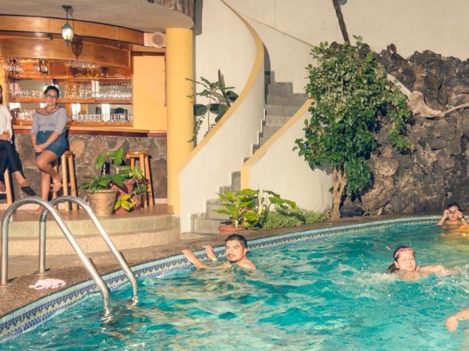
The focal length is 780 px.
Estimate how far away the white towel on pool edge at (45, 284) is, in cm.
762.9
